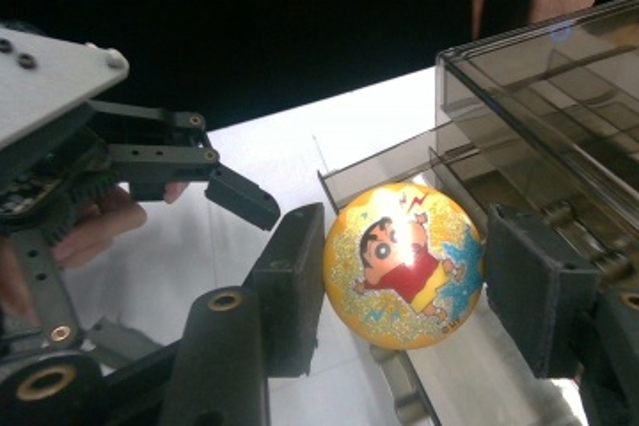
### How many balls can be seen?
There is one ball.

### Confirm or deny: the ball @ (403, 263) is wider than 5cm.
No.

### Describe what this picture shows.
A black robot gripper holds a shiny yellow ball with a cartoon character on it, with a clear smoky plastic drawer unit behind it, another gripper and part of a hand at the left, and a white surface below.

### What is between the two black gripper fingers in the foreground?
A yellow ball with a cartoon character on it is between them.

